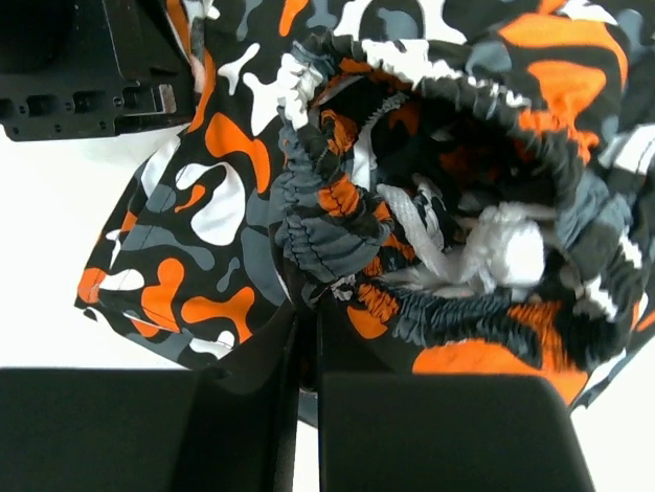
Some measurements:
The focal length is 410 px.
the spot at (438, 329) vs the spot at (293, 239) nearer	The spot at (293, 239).
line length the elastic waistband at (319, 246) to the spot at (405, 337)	5.2 cm.
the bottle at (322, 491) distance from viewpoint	No bottle visible.
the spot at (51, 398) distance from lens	3.2 cm.
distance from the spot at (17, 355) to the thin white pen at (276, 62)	Thin white pen not visible.
